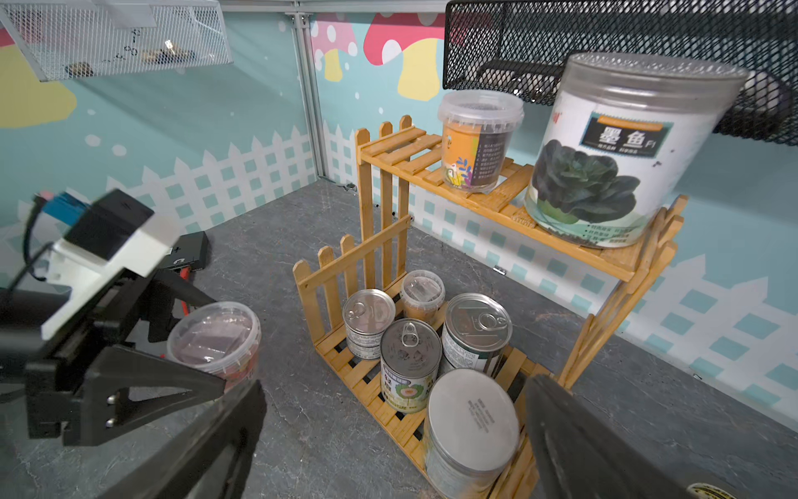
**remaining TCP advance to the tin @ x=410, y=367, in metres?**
Roughly 0.167 metres.

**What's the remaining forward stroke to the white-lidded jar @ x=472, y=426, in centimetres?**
The white-lidded jar @ x=472, y=426: 10.0 centimetres.

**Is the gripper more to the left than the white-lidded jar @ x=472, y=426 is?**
Yes.

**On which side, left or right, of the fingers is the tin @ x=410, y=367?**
Looks like right.

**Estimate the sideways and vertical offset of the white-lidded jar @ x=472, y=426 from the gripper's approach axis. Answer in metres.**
Move the gripper 0.073 metres to the right and 0.172 metres down.

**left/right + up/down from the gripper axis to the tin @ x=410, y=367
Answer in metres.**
The in-plane displacement from the gripper axis to the tin @ x=410, y=367 amounts to 0.018 metres to the right and 0.178 metres down.

